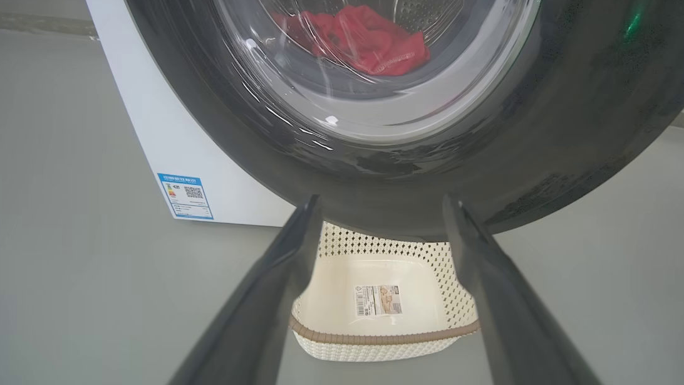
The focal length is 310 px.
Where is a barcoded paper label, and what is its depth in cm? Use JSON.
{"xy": [378, 302], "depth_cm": 53.6}
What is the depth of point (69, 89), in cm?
84.6
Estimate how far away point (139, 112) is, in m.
0.413
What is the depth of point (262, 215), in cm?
56.3
